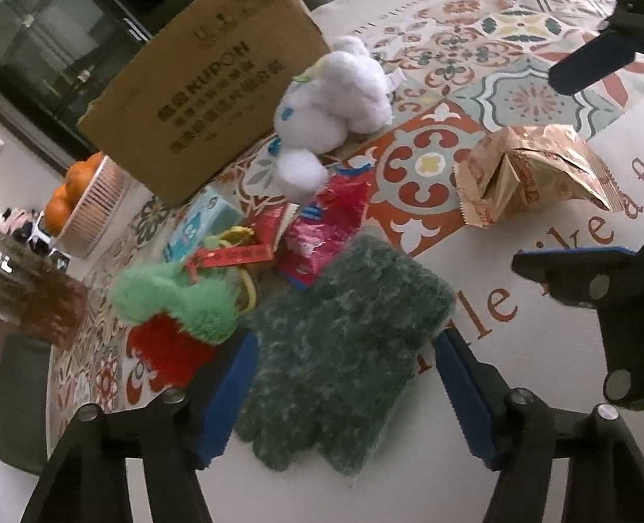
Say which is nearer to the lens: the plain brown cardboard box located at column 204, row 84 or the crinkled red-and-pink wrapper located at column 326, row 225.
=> the crinkled red-and-pink wrapper
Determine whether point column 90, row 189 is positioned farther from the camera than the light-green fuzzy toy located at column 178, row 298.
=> yep
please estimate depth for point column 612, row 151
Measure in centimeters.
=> 11.9cm
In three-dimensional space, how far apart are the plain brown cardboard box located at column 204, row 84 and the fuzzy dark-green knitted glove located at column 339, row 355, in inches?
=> 9.9in
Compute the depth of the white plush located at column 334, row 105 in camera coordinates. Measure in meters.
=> 0.194m
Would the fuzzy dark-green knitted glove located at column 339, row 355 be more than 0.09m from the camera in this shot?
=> yep
